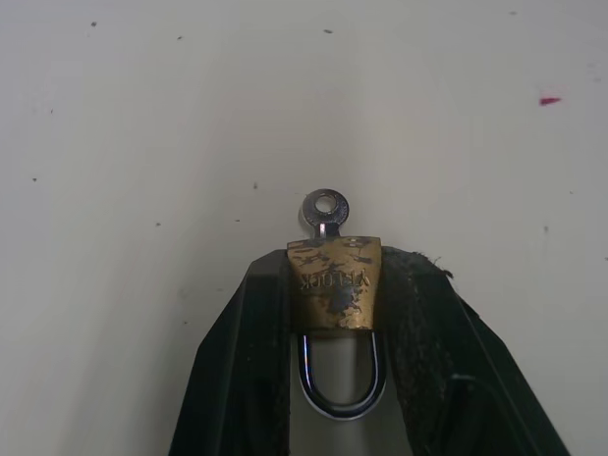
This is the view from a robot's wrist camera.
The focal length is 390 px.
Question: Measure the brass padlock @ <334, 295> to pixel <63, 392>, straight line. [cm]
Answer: 7.1 cm

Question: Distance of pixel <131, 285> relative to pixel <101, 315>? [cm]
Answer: 1.0 cm

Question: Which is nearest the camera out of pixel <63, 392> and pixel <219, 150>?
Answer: pixel <63, 392>

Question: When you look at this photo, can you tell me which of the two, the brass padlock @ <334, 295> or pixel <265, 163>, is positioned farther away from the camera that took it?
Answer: pixel <265, 163>

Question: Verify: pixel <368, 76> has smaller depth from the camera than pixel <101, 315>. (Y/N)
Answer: N

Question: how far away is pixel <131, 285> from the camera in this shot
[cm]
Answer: 10.3 cm

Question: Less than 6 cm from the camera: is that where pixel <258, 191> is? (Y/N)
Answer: N

